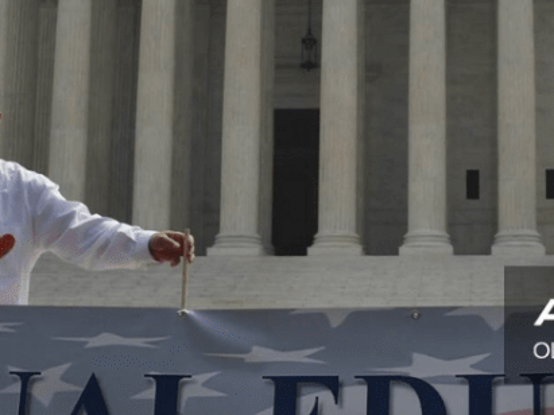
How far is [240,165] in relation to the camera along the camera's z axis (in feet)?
108

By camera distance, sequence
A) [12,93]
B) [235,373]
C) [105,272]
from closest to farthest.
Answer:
[235,373]
[105,272]
[12,93]

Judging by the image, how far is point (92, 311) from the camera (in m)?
5.50

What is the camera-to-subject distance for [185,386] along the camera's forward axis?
17.5 ft

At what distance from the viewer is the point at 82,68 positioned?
3458 centimetres

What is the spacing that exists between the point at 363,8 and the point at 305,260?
8.41 m

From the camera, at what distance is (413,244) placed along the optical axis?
31.4 meters

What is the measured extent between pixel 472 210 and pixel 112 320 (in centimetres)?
3155

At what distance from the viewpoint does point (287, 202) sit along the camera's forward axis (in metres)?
38.9

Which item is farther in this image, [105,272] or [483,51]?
[483,51]

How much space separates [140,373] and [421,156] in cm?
2732

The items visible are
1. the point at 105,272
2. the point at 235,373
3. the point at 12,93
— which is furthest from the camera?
the point at 12,93

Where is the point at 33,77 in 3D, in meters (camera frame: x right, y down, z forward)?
(-6.82, -3.67, 37.74)

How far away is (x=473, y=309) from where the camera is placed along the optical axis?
17.2 feet

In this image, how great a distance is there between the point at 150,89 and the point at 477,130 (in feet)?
31.5

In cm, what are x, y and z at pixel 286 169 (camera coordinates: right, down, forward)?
(29, -114, 3877)

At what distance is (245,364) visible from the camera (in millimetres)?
5330

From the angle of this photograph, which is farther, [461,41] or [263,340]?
[461,41]

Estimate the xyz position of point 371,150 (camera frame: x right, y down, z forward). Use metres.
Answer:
(2.73, -1.66, 37.58)

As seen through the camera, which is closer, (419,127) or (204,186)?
(419,127)

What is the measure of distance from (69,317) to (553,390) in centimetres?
199

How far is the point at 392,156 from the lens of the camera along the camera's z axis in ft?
123

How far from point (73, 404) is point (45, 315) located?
38 cm
